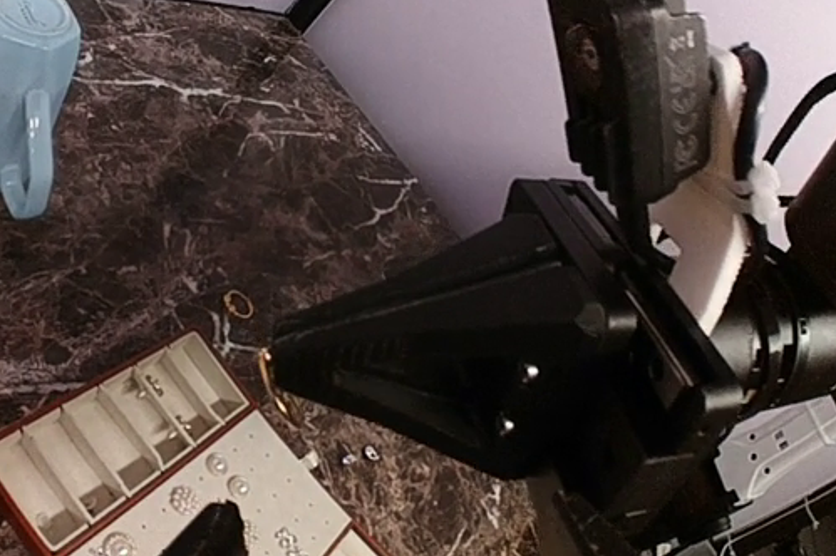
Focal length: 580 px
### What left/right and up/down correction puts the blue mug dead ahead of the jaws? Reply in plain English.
Move 7.7 inches to the left and 2.2 inches up to align with the blue mug.

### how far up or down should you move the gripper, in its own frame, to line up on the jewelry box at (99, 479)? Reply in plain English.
The gripper's vertical error to the jewelry box at (99, 479), expressed in its own frame, is 4.5 inches down.

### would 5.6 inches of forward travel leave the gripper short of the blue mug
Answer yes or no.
yes

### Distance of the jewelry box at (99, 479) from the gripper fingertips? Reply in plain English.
I estimate 7.9 inches.

